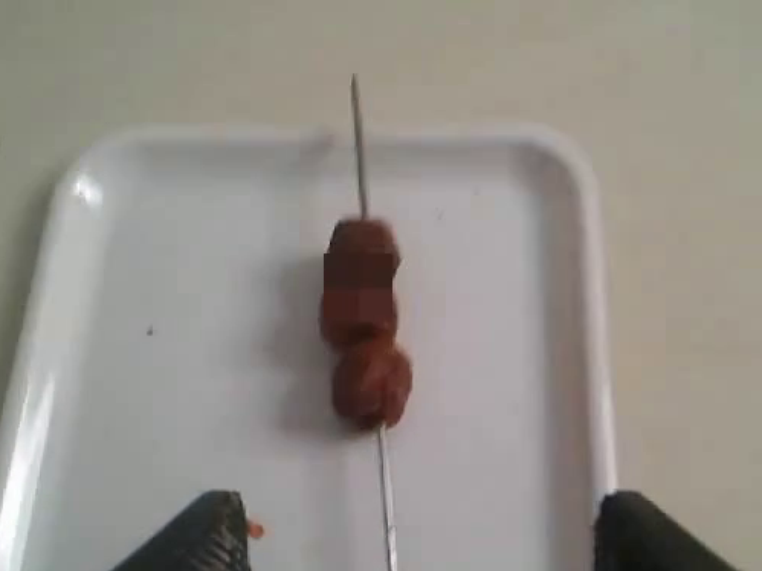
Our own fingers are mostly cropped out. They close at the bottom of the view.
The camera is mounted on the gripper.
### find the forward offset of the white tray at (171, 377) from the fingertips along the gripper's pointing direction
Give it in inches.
5.2 in

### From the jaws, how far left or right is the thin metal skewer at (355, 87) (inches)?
0.9 in to the left

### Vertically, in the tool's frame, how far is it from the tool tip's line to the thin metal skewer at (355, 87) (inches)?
2.4 in up

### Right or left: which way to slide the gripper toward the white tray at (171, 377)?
left

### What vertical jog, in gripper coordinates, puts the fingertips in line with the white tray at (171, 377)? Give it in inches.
1.1 in down

